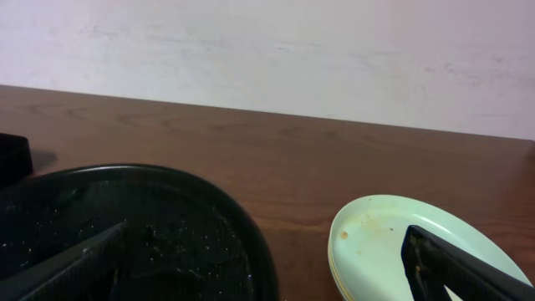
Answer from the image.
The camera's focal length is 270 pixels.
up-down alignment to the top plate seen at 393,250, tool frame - 6 inches down.
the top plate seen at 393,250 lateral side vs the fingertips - Right.
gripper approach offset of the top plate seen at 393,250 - 6 inches.
